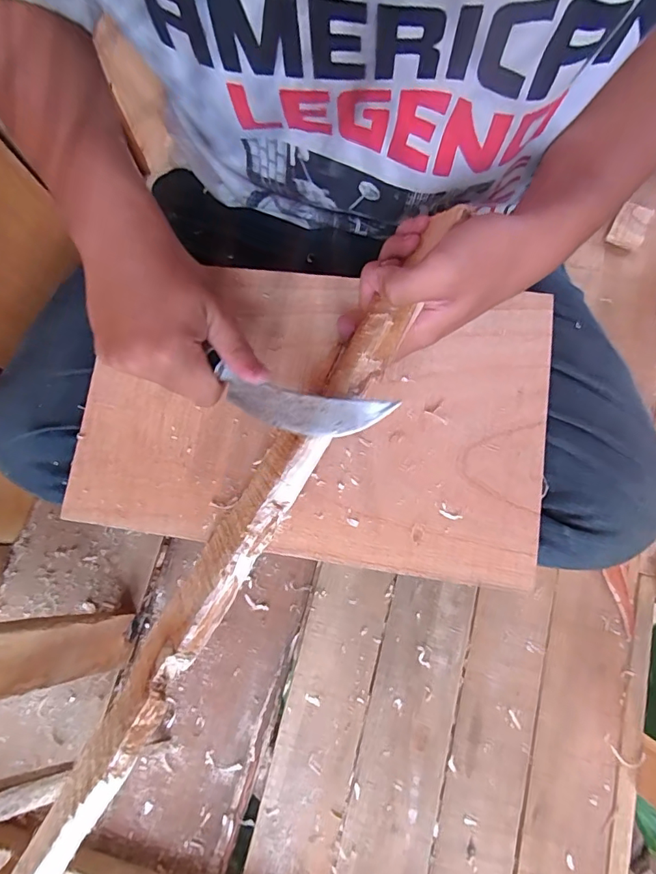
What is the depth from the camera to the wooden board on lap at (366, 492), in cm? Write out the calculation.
Edges: (85, 404), (543, 444)
Real span across the view ≈ 32.3 cm
Apparent span = √((543 - 85)² + (444 - 404)²) = 460 px
Focal length ≈ 480 px
Depth = focal length · real span / apparent span = 480 · 32.3 / 460 = 33.7 cm
